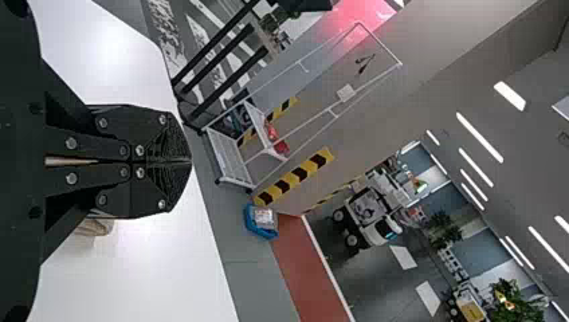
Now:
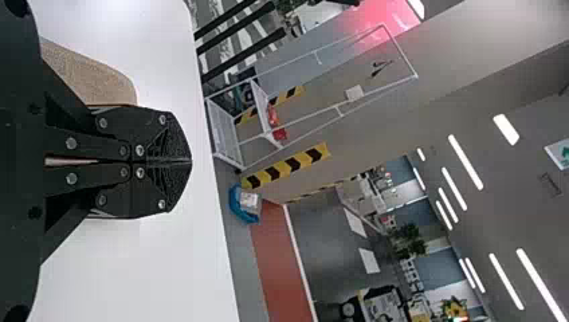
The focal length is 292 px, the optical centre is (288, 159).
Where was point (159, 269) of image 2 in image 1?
[146, 284]
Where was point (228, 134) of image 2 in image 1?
[233, 157]
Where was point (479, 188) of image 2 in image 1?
[500, 161]
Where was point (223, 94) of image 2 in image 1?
[222, 120]
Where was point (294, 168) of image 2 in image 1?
[302, 177]
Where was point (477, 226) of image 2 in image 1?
[508, 200]
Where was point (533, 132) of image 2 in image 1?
[537, 93]
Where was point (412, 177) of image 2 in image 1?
[432, 164]
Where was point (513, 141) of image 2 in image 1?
[521, 106]
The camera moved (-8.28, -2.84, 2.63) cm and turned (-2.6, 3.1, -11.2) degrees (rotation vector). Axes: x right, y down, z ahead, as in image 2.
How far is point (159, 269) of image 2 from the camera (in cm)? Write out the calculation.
Match in image 1: (146, 284)
Lens distortion: small
Corrected for the turn = (146, 284) rotated by (2.6, -3.1, 11.2) degrees = (108, 241)
Parallax in x = 108 − 159 = -51 px
Pixels from centre = 108 − 288 = -180 px
Depth = (focal length × move right − pixels from centre × move ahead) / parallax = (292 × (-8.28) − (-180) × 2.63) / (-51) = (-2417.76 − (-473.4)) / (-51) = -1944.36 / (-51) = 38.1 cm
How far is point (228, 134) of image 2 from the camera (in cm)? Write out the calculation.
Match in image 1: (233, 157)
Lens distortion: small
Corrected for the turn = (233, 157) rotated by (2.6, -3.1, 11.2) degrees = (219, 131)
Parallax in x = 219 − 228 = -9 px, too small to triangulate
Depth ≈ 254.4 cm
